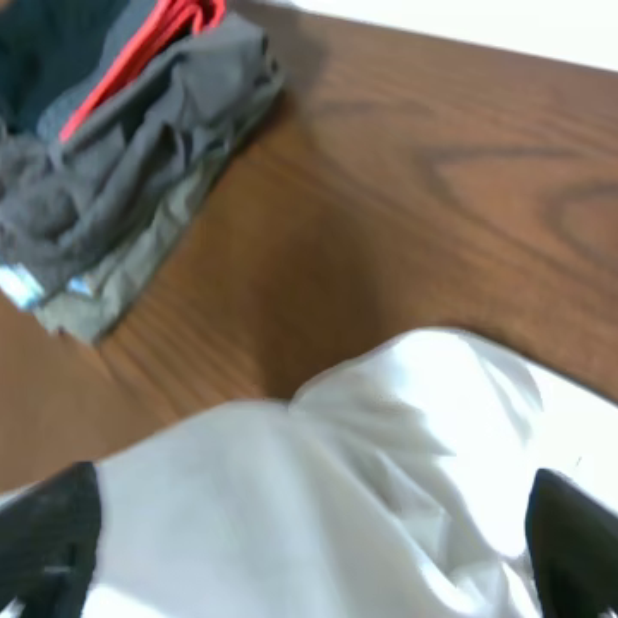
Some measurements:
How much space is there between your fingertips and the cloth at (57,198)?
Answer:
14.2 in
